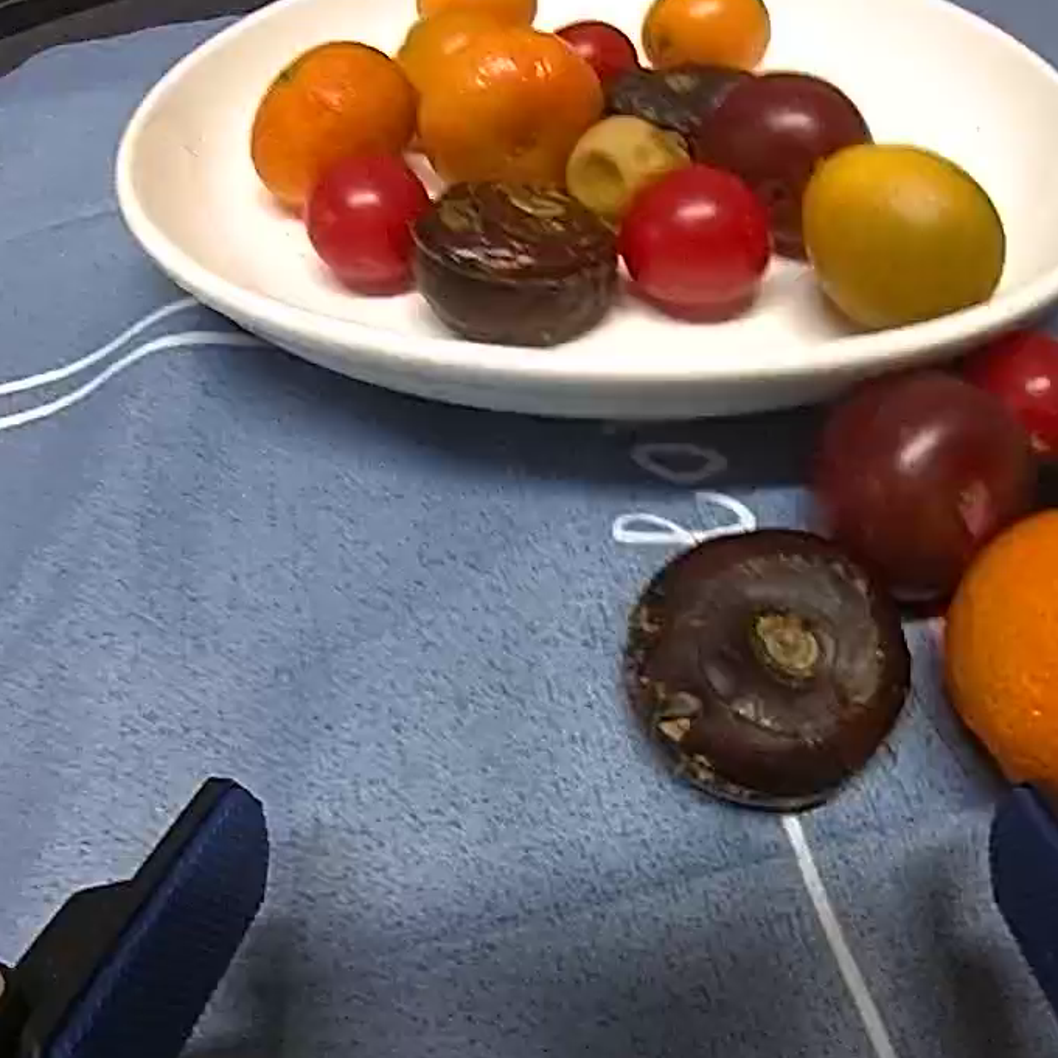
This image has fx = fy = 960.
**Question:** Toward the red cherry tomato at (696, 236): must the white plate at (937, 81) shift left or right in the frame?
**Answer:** Left

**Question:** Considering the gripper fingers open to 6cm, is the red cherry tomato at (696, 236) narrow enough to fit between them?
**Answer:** Yes

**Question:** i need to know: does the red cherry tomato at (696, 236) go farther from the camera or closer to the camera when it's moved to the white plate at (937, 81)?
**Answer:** Farther

